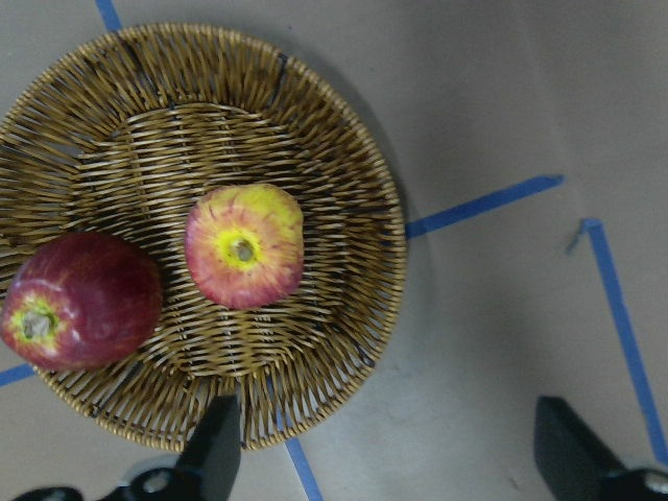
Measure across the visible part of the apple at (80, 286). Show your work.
Actual size ≈ 7.3 cm
Edges: (80, 233), (80, 368)
Apparent size = 368 − 233 = 135 px
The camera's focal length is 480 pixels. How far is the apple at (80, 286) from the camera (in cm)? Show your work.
Distance = focal length × actual size ÷ apparent size = 480 × 7.3 ÷ 135 = 26.0 cm
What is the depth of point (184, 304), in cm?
31.8
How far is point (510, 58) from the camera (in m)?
0.29
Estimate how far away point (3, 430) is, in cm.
34.8
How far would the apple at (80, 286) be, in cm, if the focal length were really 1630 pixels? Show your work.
Distance = focal length × actual size ÷ apparent size = 1630 × 7.3 ÷ 135 = 88.1 cm
